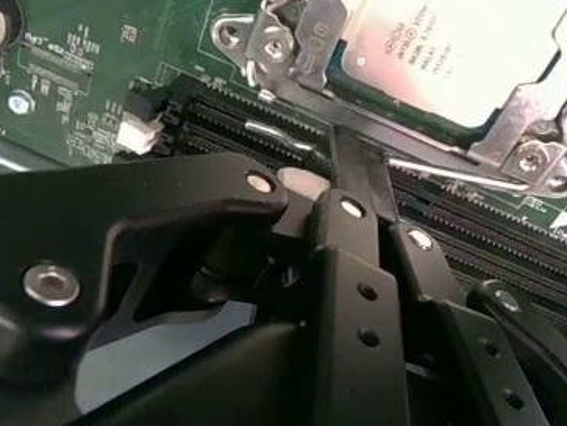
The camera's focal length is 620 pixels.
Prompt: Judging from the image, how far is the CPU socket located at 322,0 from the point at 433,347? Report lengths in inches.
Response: 3.3 inches

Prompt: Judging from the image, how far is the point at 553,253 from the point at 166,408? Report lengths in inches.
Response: 5.4 inches

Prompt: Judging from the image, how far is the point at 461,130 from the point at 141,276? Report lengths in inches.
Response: 3.8 inches

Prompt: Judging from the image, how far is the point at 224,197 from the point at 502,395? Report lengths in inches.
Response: 2.1 inches

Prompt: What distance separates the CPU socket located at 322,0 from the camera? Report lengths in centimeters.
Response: 14.1 centimeters

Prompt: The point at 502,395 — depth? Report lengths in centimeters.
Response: 8.4 centimeters

